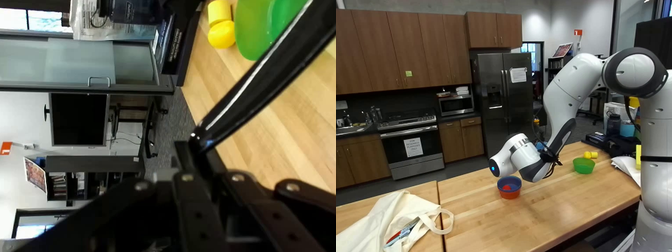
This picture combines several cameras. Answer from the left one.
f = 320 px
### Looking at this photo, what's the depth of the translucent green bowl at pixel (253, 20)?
45.1 cm

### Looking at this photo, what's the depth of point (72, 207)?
535.9 cm

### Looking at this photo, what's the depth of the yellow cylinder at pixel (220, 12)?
55.1 cm

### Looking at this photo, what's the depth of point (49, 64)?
354.2 cm

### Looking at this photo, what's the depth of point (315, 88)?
37.8 cm

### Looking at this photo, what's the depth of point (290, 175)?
41.6 cm

